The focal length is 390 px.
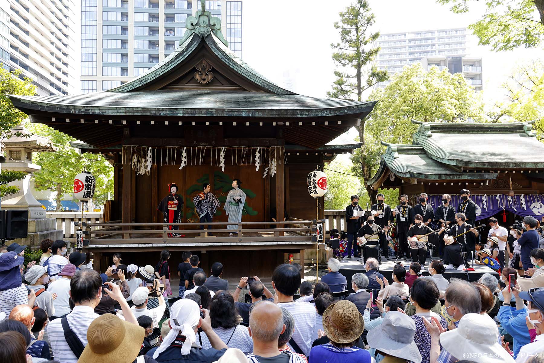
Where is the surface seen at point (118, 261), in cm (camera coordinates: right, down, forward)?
(-328, 171, 827)

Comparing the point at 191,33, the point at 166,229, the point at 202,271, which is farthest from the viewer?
the point at 191,33

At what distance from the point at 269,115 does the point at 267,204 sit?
371 cm

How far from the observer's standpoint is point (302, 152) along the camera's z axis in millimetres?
14375

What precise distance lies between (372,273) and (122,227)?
804 cm

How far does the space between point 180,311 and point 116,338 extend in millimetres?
590

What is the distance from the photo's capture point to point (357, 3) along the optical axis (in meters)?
22.6

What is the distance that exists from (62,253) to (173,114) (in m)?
4.30

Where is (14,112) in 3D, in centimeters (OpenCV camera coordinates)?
(-833, -223, 1258)

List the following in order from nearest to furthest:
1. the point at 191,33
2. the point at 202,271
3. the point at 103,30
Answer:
the point at 202,271, the point at 191,33, the point at 103,30

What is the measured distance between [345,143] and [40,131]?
77.0ft

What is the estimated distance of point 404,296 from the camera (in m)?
5.08

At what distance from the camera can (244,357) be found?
2082 mm

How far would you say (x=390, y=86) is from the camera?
24406mm

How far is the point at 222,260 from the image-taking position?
438 inches

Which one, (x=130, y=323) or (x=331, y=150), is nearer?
(x=130, y=323)

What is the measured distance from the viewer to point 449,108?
22734mm

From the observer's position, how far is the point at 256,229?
9.57m

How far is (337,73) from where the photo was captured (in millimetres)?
23172

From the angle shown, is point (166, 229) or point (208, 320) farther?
point (166, 229)

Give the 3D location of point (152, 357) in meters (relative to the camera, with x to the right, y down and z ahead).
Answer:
(-0.89, 1.32, 2.91)

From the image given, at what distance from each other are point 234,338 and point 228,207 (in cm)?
769

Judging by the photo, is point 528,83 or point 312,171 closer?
point 312,171
